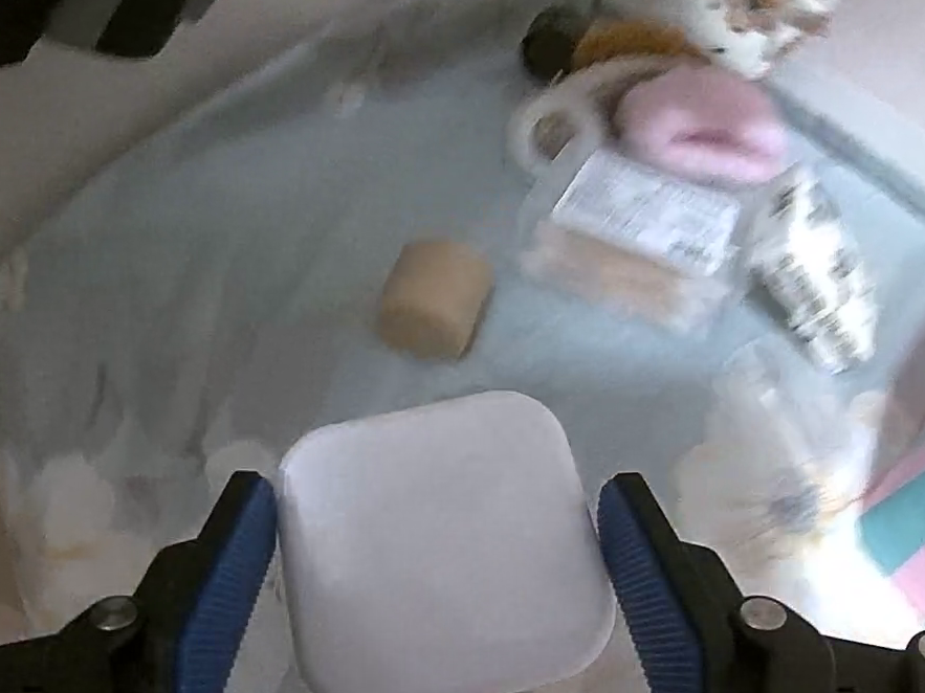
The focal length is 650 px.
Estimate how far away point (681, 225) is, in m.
0.193
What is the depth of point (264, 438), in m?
0.183
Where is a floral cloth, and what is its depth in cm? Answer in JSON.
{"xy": [139, 361], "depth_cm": 20.2}
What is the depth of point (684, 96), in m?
0.237
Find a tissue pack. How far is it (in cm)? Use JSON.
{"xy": [815, 267], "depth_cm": 16.7}
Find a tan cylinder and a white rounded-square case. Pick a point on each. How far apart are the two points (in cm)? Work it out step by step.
Tan cylinder: pixel (433, 298), depth ≈ 19.1 cm
White rounded-square case: pixel (438, 555), depth ≈ 10.8 cm
Gap in the image plane ≈ 4.7 cm
Depth gap = 19.1 - 10.8 = 8.3 cm
Distance = sqrt(gap in the image plane^2 + depth gap^2) = sqrt(4.7^2 + 8.3^2) = 9.5 cm
